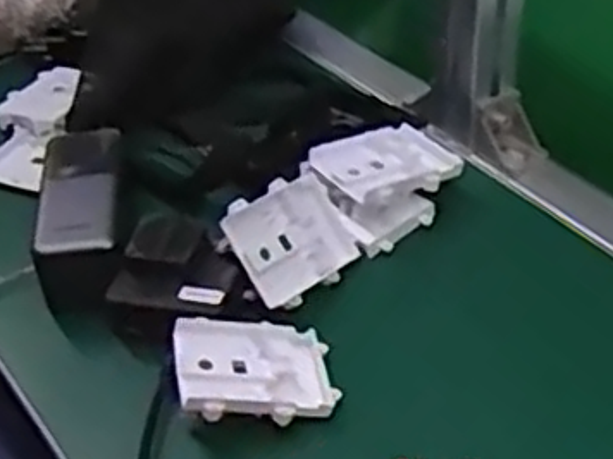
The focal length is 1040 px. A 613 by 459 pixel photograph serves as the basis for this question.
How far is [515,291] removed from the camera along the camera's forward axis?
64.0 cm

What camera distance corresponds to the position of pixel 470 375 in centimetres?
61.8

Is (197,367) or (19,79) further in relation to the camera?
(19,79)

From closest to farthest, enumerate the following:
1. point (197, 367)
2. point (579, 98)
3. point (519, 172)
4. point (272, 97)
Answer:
1. point (197, 367)
2. point (519, 172)
3. point (272, 97)
4. point (579, 98)

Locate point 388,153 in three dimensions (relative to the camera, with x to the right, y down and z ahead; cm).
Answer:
(5.3, -4.8, 68.2)

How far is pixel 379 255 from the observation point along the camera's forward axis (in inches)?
25.62

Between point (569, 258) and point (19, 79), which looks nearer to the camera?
point (569, 258)

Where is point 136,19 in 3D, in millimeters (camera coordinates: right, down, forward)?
(-138, -170, 848)

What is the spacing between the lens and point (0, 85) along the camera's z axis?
855mm

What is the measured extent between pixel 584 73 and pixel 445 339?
56.6 centimetres

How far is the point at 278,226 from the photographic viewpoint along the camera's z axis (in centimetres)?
61.8

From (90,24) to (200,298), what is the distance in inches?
14.03

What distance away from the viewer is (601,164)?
1.155m

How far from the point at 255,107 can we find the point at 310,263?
0.231 m

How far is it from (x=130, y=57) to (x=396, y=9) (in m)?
0.277

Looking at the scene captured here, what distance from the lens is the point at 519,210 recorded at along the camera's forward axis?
0.658 meters

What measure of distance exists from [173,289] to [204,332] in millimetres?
39

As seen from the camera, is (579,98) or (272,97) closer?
(272,97)

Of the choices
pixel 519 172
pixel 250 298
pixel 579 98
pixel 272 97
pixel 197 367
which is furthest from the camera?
pixel 579 98

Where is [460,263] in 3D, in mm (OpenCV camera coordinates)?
(95, 22, 648)

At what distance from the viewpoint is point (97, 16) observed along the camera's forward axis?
2.793ft

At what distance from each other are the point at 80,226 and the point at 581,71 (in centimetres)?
66.3

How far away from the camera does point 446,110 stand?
754mm
